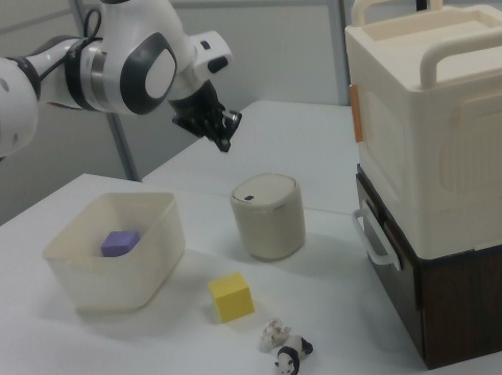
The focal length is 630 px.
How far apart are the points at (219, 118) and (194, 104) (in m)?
0.060
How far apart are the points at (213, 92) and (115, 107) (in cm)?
20.1
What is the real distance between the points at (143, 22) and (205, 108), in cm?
19.6
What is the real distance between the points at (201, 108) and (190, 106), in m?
0.020
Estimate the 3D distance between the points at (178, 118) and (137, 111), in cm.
22.9
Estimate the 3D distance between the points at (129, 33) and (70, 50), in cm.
9.2
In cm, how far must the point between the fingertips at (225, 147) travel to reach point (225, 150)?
1.3
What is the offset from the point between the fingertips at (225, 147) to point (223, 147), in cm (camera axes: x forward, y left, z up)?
-1.9, 0.1, -0.3
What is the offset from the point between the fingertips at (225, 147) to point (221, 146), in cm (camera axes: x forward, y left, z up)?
-2.1, 0.4, -0.2
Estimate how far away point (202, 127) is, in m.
1.079
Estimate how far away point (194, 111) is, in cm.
100.7
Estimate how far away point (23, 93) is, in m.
0.660
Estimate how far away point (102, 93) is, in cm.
84.0
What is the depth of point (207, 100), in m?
1.005
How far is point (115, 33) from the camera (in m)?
0.828
